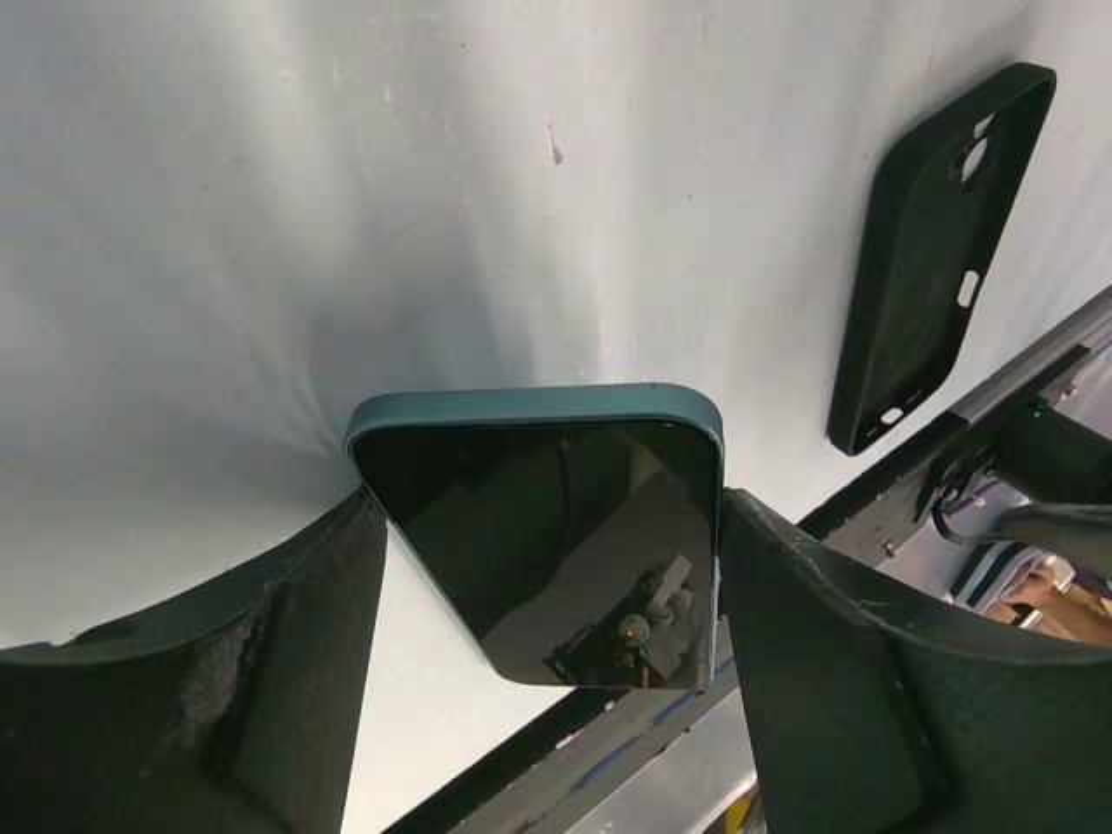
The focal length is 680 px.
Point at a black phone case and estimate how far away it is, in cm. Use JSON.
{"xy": [935, 218], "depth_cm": 23.7}
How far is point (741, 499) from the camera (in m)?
0.133
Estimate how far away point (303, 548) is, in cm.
10.6
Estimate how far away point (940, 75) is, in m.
0.194
